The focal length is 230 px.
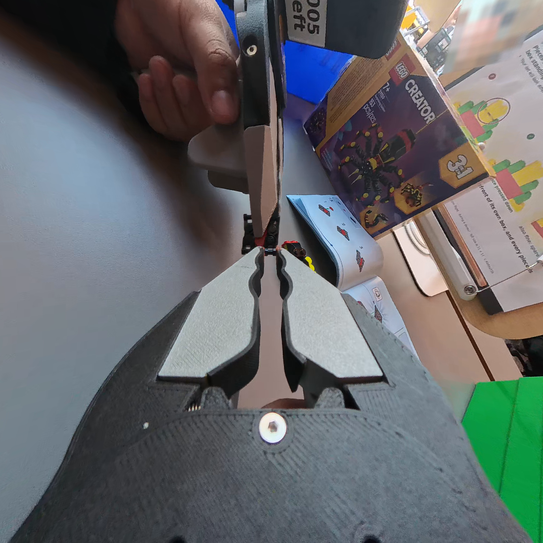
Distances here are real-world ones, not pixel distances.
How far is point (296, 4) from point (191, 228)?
0.170 metres

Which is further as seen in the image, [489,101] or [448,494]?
[489,101]

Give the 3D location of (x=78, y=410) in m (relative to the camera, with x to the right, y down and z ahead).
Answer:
(-0.095, 0.068, 0.112)

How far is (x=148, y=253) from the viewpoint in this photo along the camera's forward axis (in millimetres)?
158

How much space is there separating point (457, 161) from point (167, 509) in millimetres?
308

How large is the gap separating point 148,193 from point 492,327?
40.5 centimetres

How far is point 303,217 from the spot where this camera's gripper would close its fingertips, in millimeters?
114

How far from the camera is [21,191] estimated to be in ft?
0.431

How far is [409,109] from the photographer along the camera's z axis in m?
0.241

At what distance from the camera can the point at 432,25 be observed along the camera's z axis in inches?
57.30

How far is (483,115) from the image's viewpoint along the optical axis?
0.281m

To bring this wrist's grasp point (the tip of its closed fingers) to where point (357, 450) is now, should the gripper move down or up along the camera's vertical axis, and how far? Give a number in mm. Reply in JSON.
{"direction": "down", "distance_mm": 50}

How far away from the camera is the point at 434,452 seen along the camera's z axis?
0.050 m

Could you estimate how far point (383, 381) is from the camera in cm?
6.4

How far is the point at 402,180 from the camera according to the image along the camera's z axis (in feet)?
0.855

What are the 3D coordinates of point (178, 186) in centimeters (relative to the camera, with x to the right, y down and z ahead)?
(-7.8, -7.1, 19.0)

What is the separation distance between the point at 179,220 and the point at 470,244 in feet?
1.120

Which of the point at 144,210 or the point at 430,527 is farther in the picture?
the point at 144,210

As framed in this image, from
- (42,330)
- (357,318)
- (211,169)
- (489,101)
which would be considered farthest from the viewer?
(489,101)

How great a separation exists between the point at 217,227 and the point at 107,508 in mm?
177

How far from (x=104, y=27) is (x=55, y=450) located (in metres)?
0.260

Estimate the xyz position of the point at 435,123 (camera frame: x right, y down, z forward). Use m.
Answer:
(0.164, -0.148, 0.227)

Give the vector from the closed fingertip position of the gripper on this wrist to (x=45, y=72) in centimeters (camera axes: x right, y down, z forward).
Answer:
(-16.2, -12.9, 1.1)

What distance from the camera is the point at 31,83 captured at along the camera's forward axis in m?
0.155

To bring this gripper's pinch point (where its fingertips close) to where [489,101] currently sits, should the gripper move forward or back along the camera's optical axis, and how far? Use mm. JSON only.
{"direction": "forward", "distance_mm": 125}

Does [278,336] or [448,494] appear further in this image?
[278,336]

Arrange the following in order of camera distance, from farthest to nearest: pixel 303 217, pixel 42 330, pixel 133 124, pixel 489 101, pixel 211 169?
1. pixel 489 101
2. pixel 303 217
3. pixel 133 124
4. pixel 211 169
5. pixel 42 330
